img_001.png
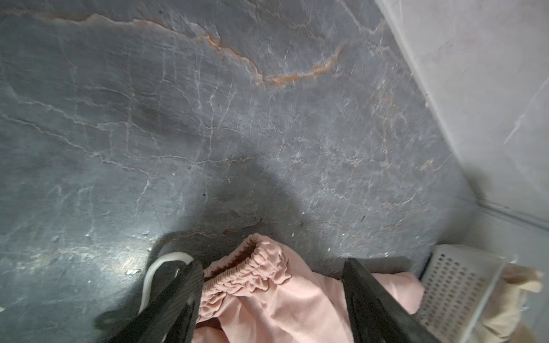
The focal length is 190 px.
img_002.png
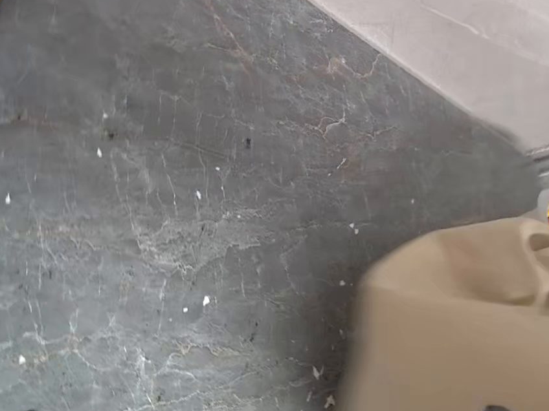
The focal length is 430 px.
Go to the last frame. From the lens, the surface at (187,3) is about 339 millimeters away.
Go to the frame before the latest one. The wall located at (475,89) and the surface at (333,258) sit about 266 millimeters from each other.
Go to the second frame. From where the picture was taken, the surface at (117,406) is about 246 millimeters away.
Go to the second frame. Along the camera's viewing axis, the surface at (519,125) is 695 millimeters out.
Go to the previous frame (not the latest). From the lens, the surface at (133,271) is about 133 millimeters away.
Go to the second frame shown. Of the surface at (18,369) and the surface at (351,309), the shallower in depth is the surface at (18,369).
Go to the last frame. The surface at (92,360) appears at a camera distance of 242 millimeters.
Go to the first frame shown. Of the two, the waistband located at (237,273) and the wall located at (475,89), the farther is the wall.
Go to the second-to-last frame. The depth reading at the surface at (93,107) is 100 millimeters.
